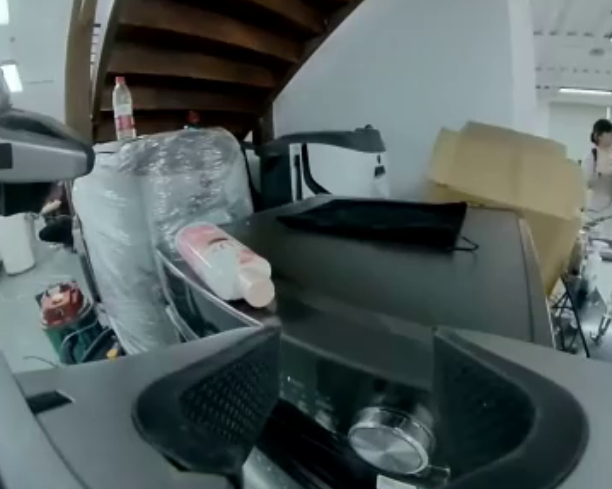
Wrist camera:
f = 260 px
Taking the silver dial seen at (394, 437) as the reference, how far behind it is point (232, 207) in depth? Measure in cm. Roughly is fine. With the silver dial seen at (394, 437) set to zero depth, point (232, 207) sits at 78 centimetres.
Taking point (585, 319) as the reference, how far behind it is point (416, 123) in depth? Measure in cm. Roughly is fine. With point (585, 319) set to zero depth, point (416, 123) sits at 85 centimetres.
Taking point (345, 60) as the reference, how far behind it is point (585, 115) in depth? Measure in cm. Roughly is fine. With point (345, 60) set to zero depth, point (585, 115) sits at 150 centimetres.
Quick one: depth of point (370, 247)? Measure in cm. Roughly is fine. Point (370, 247) is at a depth of 38 centimetres.
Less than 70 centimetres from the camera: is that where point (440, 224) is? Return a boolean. true
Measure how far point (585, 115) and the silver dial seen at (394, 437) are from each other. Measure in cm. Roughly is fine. The Euclidean distance from point (585, 115) to the silver dial seen at (394, 437) measures 667 centimetres.
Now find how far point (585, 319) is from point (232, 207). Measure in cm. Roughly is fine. Straight-line distance, point (232, 207) to point (585, 319): 118 centimetres.
